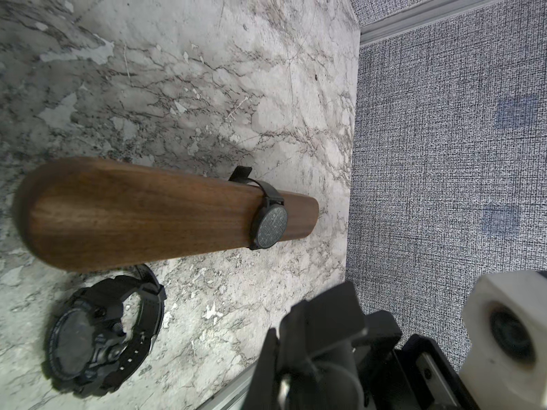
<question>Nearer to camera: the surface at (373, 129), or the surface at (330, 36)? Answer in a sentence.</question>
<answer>It looks like the surface at (330, 36) is nearer.</answer>
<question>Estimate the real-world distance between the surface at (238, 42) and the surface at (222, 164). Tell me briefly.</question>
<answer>Best guess: 13.6 centimeters.</answer>
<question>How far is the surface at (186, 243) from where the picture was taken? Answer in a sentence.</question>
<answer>The surface at (186, 243) sits about 14.1 centimeters away.</answer>
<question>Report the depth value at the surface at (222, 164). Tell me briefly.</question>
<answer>Around 26.3 centimeters.</answer>
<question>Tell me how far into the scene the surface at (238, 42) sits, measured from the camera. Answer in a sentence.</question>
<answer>The camera is 27.2 centimeters from the surface at (238, 42).</answer>
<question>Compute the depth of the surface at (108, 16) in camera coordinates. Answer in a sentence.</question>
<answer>Its depth is about 16.9 centimeters.</answer>
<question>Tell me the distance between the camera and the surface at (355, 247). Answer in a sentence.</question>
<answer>It's roughly 70.9 centimeters from the lens.</answer>
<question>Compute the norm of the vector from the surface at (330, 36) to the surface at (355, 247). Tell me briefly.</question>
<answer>Roughly 52.5 centimeters.</answer>
